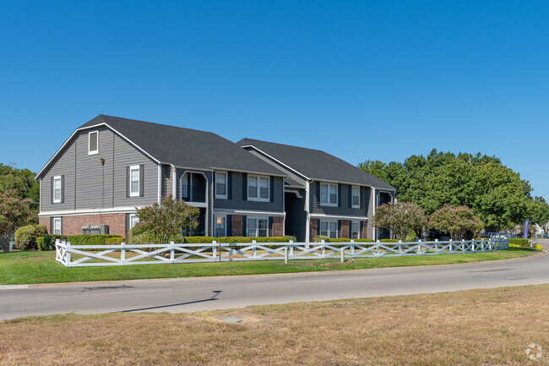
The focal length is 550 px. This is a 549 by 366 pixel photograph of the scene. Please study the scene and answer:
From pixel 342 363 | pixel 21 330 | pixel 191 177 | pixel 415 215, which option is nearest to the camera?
pixel 342 363

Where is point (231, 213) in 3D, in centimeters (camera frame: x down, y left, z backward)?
(213, 298, -3862)

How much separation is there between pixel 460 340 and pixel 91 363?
5.50 metres

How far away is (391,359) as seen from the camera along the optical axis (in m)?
7.48

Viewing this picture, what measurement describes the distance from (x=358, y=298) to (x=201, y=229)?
2312 cm

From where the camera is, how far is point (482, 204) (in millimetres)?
52969

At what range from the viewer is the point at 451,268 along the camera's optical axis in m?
30.7

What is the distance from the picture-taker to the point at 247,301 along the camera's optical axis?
14.7m

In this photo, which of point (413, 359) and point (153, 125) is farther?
point (153, 125)

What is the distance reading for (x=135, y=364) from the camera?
714 cm

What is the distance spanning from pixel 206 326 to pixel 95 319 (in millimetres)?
2343

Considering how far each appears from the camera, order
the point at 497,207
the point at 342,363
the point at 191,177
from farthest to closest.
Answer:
the point at 497,207, the point at 191,177, the point at 342,363

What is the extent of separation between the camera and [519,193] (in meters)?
59.2

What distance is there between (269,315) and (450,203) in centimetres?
4607

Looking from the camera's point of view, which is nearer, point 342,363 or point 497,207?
point 342,363

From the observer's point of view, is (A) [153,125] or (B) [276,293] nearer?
(B) [276,293]

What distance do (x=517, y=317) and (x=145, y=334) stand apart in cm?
718

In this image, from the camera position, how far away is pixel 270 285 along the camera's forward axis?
785 inches

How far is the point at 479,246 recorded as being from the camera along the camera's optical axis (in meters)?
47.1

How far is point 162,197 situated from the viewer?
1303 inches

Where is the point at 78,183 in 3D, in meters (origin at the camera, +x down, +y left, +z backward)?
(0.06, 14.32, -40.28)

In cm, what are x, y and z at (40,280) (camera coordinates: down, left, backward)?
(357, 862, -2031)

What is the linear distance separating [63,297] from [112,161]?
2327cm
